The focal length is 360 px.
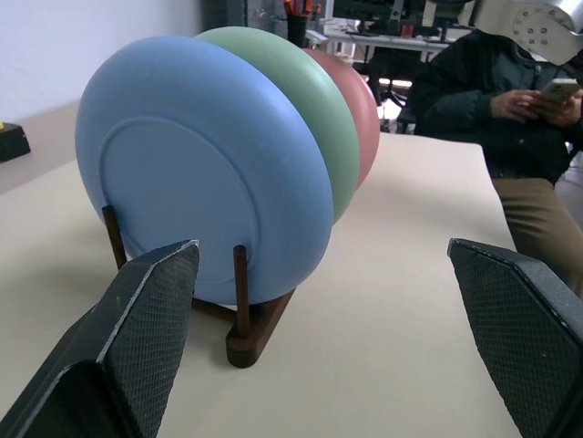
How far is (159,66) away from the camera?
0.613ft

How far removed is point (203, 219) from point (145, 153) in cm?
5.2

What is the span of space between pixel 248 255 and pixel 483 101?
40.70 inches

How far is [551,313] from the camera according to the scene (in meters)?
0.06

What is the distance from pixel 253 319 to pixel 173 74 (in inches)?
6.81

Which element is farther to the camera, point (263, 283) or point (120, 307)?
point (263, 283)

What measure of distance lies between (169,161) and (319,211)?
0.09 m

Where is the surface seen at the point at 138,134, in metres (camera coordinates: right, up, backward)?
(-0.091, 0.052, -0.208)

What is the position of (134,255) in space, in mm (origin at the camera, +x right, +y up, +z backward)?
(-123, -24, -275)

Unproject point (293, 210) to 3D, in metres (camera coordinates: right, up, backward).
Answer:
(0.000, 0.008, -0.203)

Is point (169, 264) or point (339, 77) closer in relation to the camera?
point (169, 264)

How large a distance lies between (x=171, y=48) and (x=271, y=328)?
0.644 feet

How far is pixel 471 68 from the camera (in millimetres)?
1064

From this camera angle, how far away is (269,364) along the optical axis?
0.25 meters

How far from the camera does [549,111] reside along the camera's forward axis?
3.088 feet

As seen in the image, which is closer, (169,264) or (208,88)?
(169,264)

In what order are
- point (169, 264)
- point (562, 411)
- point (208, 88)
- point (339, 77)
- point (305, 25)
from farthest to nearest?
1. point (305, 25)
2. point (339, 77)
3. point (208, 88)
4. point (169, 264)
5. point (562, 411)

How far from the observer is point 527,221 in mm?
925

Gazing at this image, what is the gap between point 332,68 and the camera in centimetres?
30.0

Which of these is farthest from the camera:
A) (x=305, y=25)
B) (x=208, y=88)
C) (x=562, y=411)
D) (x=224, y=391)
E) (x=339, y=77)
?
(x=305, y=25)

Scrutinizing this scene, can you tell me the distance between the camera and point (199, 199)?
0.712 feet

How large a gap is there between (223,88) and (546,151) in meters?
1.09

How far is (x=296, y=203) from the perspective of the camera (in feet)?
0.66
